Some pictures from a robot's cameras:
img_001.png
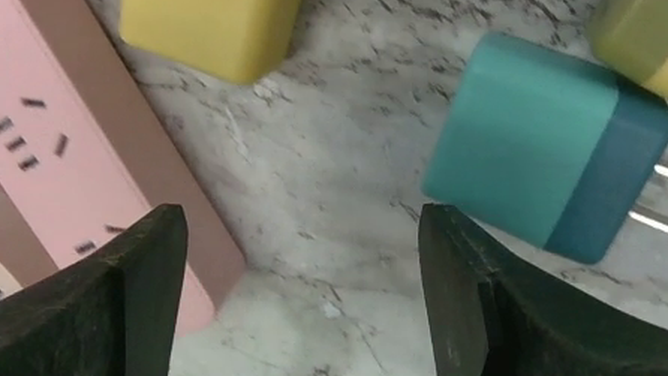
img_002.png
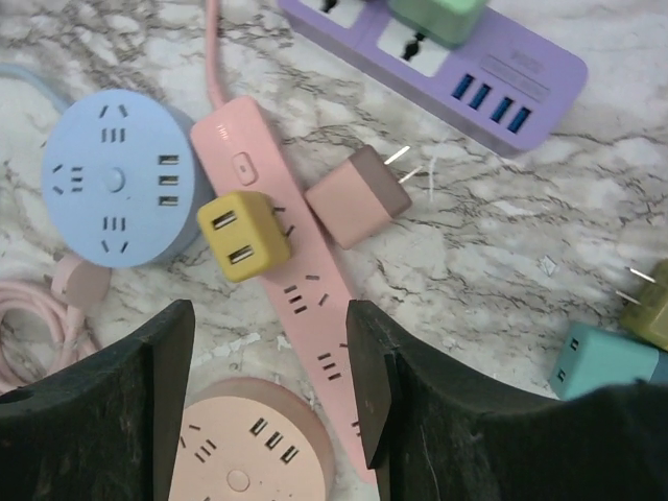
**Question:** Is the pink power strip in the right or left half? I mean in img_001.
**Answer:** left

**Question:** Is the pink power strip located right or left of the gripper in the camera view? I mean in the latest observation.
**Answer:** left

